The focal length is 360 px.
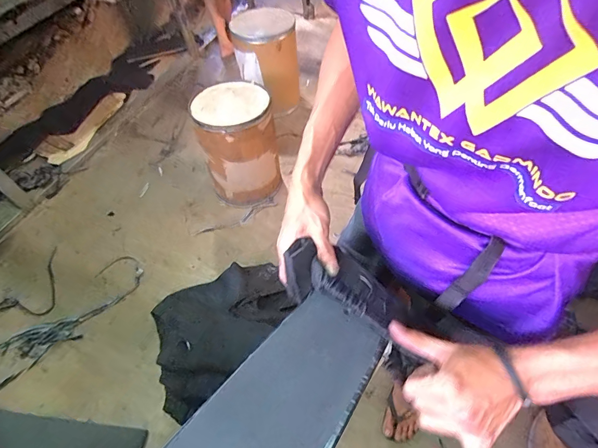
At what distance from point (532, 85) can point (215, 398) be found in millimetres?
407

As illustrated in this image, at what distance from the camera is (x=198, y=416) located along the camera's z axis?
392mm

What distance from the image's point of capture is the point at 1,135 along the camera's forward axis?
2.01m

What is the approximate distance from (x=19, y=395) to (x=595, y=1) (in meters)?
1.69

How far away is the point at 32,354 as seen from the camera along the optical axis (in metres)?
1.34

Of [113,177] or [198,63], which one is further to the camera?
[198,63]

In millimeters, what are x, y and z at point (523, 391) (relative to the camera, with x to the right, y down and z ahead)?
(222, 166, 351)

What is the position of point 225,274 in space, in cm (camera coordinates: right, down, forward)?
(-26.1, 17.8, 125.9)

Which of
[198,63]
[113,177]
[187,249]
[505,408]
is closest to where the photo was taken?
[505,408]

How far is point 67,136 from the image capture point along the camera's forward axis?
6.443ft

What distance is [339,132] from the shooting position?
1.592ft

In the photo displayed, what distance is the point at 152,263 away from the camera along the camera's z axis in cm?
157.4

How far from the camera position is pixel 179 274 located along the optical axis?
1520mm

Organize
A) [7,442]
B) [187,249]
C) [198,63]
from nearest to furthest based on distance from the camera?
[7,442], [187,249], [198,63]

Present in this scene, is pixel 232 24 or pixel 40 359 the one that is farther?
pixel 232 24

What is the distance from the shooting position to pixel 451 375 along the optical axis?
348mm

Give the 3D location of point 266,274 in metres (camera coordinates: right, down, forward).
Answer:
(-0.124, 0.194, 1.372)

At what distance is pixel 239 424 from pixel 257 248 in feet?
4.09

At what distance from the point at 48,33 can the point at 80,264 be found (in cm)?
148.1

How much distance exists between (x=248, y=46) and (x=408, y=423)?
1.72 metres

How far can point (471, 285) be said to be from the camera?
40.6 cm

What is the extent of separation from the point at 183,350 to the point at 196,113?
866 millimetres

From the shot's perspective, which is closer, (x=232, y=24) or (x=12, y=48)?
(x=232, y=24)
